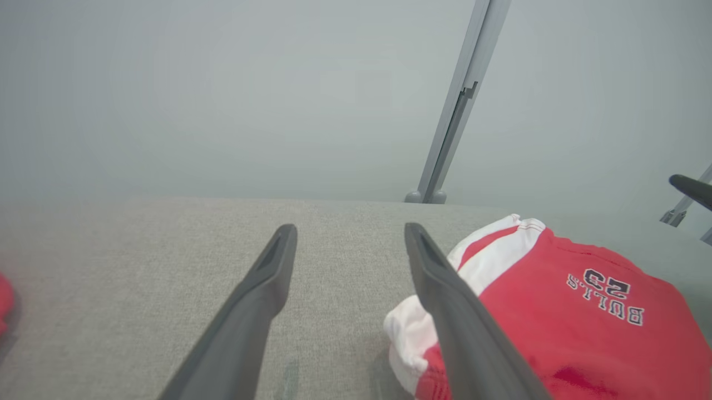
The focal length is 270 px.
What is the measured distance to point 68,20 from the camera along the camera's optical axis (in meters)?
0.37

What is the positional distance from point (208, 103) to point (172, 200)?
26.5 centimetres

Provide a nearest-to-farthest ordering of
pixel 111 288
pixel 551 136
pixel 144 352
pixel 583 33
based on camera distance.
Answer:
pixel 144 352 < pixel 111 288 < pixel 583 33 < pixel 551 136

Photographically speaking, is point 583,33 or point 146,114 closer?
point 146,114

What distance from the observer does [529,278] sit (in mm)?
238

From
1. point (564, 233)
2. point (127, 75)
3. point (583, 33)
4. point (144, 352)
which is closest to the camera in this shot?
point (144, 352)

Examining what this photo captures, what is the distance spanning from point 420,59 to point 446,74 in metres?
0.07

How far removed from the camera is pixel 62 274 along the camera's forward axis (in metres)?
0.19

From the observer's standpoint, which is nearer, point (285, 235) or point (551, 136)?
point (285, 235)

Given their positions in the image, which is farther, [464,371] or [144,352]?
[144,352]

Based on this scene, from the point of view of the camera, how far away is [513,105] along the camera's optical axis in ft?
2.03

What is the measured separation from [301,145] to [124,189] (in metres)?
0.36

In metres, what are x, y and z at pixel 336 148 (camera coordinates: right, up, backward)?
(-0.044, 0.135, -0.582)

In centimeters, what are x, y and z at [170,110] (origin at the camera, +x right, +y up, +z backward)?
(-32.9, 17.9, -47.2)

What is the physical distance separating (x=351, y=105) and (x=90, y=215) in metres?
0.43

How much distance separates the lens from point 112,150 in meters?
0.48

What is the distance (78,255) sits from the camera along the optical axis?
0.21 metres

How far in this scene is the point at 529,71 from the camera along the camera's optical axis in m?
0.58

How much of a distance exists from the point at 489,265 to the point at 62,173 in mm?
717

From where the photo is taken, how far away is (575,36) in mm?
551

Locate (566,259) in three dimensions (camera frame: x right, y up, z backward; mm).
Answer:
(214, -49, -274)

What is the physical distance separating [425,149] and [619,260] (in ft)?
1.39

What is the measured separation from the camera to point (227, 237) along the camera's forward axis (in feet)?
0.82
